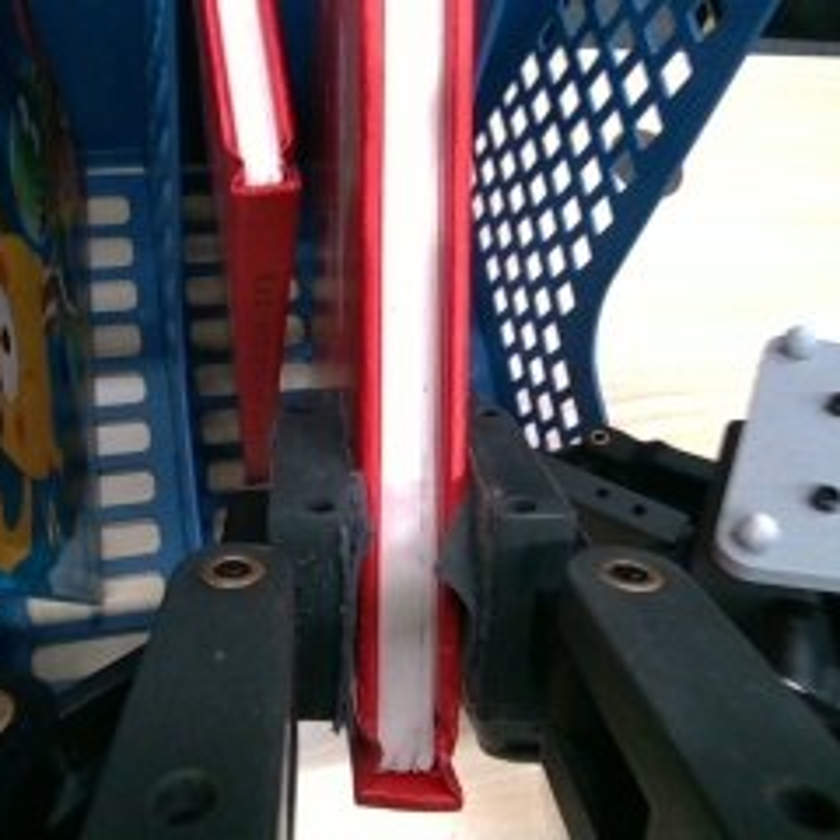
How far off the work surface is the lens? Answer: Approx. 35.2cm.
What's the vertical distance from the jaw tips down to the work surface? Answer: Approx. 24.5cm.
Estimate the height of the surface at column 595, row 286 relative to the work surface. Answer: Approx. 10.5cm.
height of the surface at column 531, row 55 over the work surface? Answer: Approx. 10.4cm.
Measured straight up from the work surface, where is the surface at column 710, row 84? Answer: Approx. 18.7cm.
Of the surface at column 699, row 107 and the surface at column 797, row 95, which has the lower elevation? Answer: The surface at column 797, row 95.
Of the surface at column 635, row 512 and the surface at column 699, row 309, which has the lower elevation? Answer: The surface at column 699, row 309.
